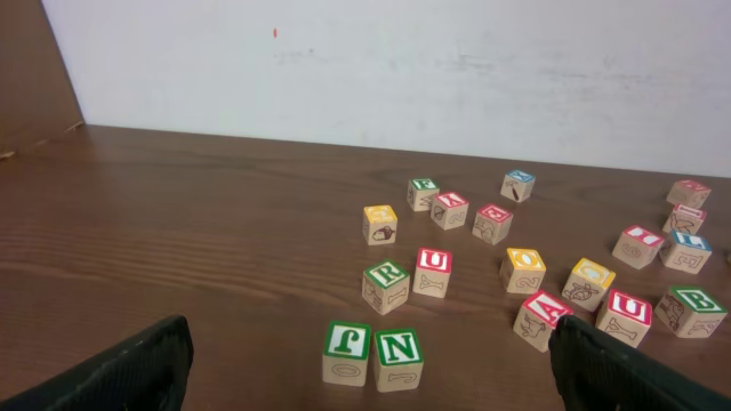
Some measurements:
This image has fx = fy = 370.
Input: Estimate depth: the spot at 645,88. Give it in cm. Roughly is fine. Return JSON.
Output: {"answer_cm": 54}
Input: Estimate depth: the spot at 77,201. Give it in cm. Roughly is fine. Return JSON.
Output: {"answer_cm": 43}
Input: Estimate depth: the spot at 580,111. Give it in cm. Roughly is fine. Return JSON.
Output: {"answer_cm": 56}
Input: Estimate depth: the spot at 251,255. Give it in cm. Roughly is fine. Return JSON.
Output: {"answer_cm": 37}
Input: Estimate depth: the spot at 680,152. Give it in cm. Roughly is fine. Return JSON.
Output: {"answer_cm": 59}
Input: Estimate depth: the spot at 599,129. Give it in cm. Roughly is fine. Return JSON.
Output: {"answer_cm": 58}
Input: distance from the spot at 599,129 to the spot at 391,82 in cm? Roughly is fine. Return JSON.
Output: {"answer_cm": 33}
